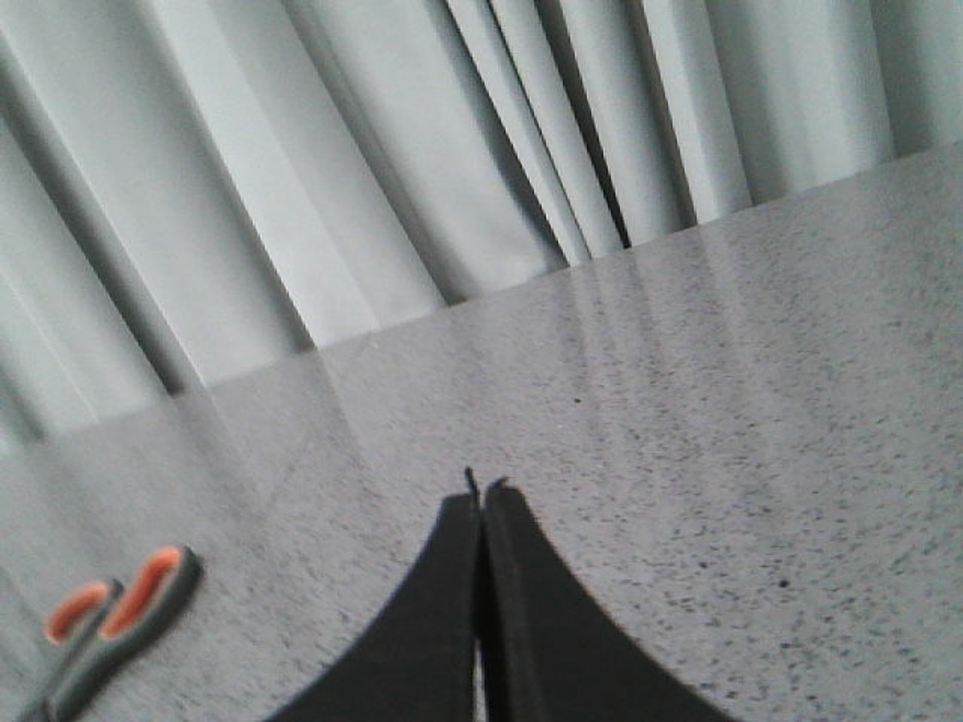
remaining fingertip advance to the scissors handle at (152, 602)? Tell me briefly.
The scissors handle at (152, 602): 19.5 centimetres.
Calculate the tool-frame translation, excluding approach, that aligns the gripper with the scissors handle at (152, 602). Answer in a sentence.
Move the gripper 15.8 centimetres left and 17.0 centimetres down.
